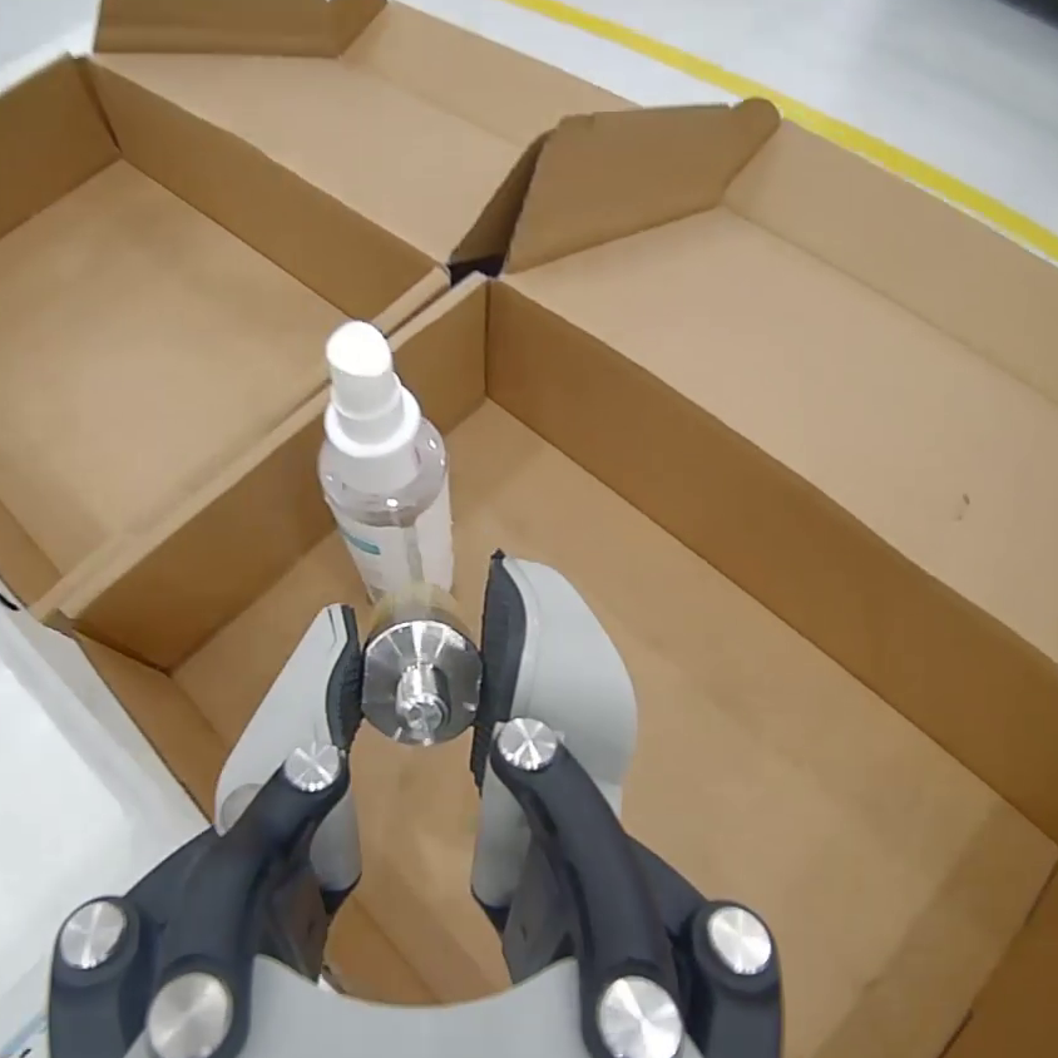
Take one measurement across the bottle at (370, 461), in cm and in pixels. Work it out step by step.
Physical size ≈ 3.7 cm
Edges: (318, 465), (446, 456)
Size in the image = √((446 - 318)² + (465 - 456)²) = 128 px
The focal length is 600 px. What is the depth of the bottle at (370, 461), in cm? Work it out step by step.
Depth = focal length × physical size / size in the image = 600 × 3.7 / 128 = 17.3 cm
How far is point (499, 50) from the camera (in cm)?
40.5
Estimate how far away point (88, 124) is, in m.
0.371
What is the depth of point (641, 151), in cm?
26.1
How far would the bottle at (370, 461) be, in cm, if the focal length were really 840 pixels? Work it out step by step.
Depth = focal length × physical size / size in the image = 840 × 3.7 / 128 = 24.3 cm
